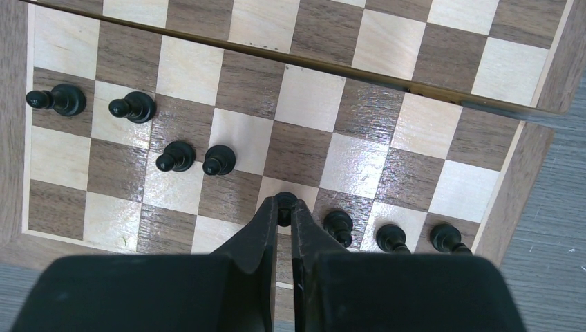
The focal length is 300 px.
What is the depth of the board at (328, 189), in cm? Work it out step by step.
Actual size ~ 26.6 cm
Edge pixels: (27, 119), (512, 232)
Size in pixels = sqrt((512 - 27)**2 + (232 - 119)**2) = 498 px
Distance from the camera = focal length * actual size / size in pixels = 300 * 26.6 / 498 = 16.0 cm
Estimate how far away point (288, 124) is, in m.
0.152
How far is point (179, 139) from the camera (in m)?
0.154
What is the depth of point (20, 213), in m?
0.164
